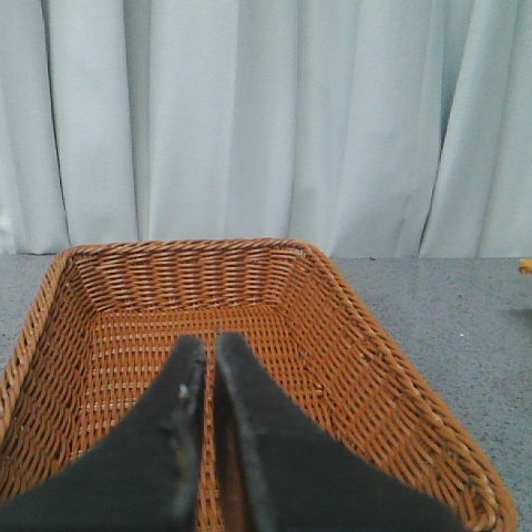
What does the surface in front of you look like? Grey and finely speckled
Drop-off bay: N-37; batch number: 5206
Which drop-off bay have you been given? N-37
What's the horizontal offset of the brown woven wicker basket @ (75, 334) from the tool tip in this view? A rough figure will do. Left by 0.10 m
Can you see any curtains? Yes, pale curtains hang across the background.
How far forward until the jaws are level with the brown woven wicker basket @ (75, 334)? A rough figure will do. 0.29 m
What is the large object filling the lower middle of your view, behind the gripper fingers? A brown wicker basket
